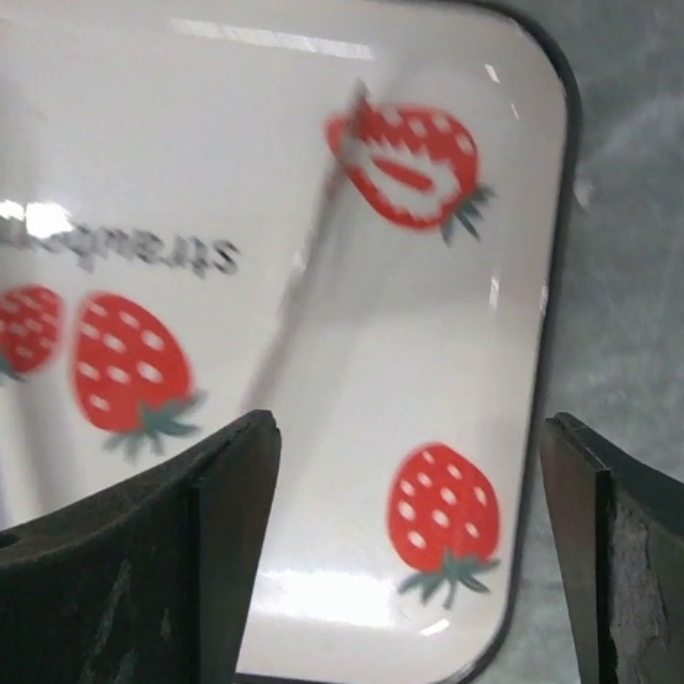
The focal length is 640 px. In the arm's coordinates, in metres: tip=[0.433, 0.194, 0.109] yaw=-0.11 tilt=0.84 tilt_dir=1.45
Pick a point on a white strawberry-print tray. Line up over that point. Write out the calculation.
White strawberry-print tray: at (151, 120)
Going straight down, the gripper lands at: (416, 387)
Offset right in the image ~ -0.102 m
Offset up in the image ~ 0.102 m
Image right, in the arm's axes = (cos(yaw), sin(yaw)) = (cos(-0.11), sin(-0.11)) = (0.994, -0.110)
Image up, in the arm's axes = (-sin(yaw), cos(yaw)) = (0.110, 0.994)
Move = offset right * image right + offset up * image up = -0.102 * (0.994, -0.110) + 0.102 * (0.110, 0.994) = (-0.090, 0.113) m
Goal = tip + move = (0.433, 0.194) + (-0.090, 0.113) = (0.343, 0.307) m
Length of the move = sqrt((-0.090)**2 + 0.113**2) = 0.144 m
Lined up before moving (within 0.02 m)? 0.144 >= 0.02, so no
